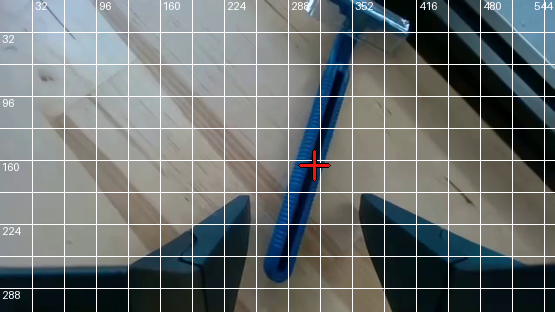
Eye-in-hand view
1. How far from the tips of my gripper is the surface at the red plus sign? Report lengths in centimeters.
1.5 cm.
